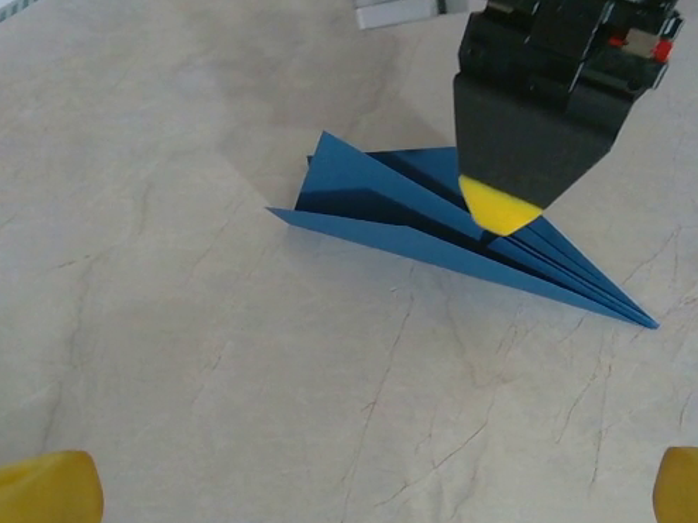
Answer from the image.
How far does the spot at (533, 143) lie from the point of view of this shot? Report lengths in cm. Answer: The camera is 19.4 centimetres from the spot at (533, 143).
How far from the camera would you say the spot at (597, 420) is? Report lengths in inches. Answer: The depth is 9.5 inches.
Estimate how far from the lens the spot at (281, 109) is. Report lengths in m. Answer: Somewhere near 0.385 metres.
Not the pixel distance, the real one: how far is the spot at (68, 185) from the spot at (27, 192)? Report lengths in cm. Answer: It's about 2.5 centimetres.
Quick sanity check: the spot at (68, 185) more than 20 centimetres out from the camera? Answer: Yes
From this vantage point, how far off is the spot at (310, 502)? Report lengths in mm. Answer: 231 millimetres from the camera.
